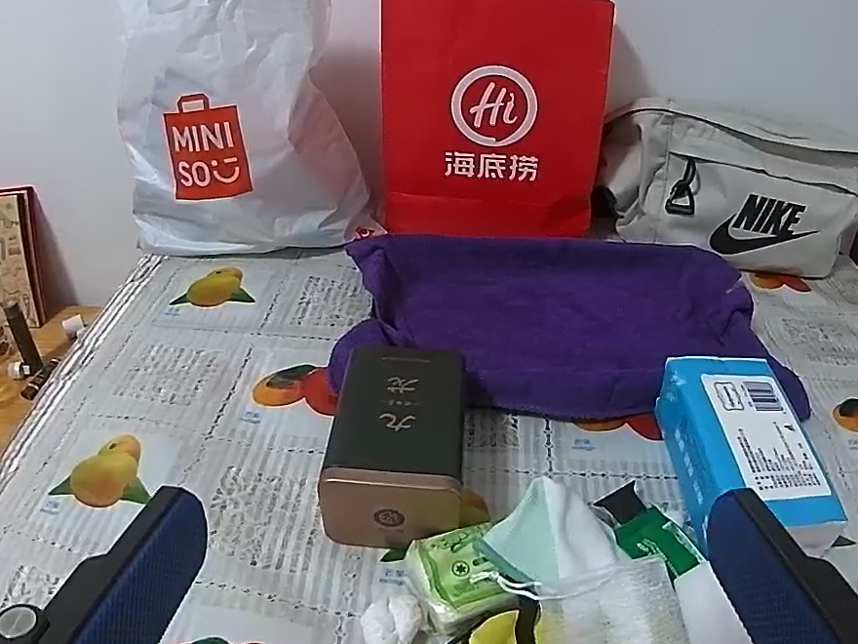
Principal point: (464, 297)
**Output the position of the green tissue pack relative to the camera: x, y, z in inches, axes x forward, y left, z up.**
(12.2, 0.1, -5.3)

